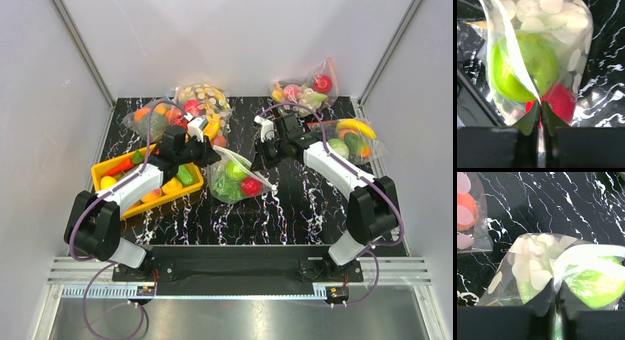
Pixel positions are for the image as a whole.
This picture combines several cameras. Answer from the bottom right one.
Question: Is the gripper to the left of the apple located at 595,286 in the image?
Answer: Yes

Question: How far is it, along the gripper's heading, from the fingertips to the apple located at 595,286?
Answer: 0.6 cm

